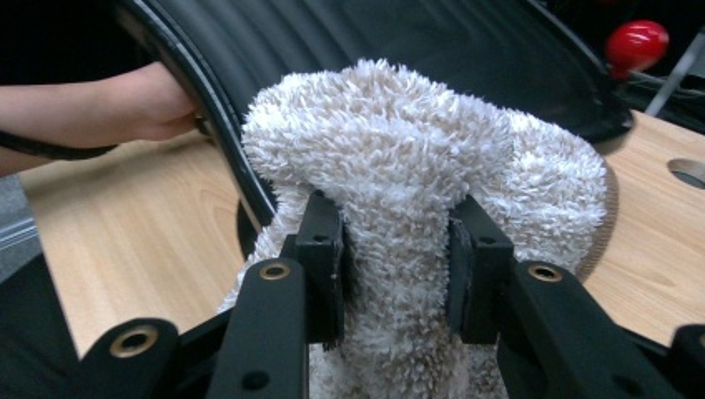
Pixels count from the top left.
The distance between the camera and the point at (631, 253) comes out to 293 millimetres.
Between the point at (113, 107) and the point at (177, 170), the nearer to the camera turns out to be the point at (113, 107).
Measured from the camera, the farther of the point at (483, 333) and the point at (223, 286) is the point at (223, 286).
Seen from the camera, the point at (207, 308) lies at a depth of 254 millimetres.
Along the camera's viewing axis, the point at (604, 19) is 1430 millimetres out.
